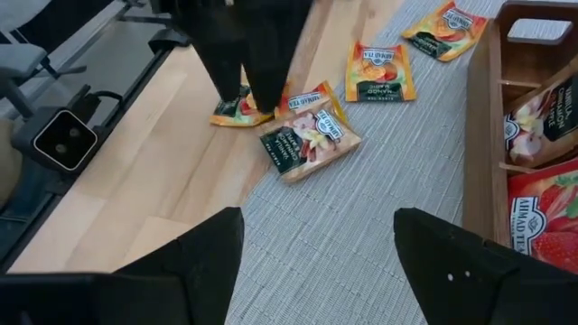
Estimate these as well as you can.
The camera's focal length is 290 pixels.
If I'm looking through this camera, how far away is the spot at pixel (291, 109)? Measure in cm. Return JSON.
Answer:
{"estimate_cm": 27.4}
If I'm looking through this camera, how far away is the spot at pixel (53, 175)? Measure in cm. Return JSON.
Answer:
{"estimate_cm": 27.6}
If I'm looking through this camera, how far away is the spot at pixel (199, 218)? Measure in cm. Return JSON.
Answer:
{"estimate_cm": 23.5}
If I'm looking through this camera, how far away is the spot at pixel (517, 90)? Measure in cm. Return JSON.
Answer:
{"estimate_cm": 20.9}
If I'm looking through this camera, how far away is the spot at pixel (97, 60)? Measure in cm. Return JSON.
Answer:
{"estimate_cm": 179.2}
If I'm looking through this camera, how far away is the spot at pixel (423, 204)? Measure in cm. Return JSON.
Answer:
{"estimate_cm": 21.8}
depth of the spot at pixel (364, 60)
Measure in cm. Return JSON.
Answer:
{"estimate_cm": 29.9}
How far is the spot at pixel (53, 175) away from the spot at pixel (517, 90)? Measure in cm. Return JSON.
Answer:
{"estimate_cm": 40.3}
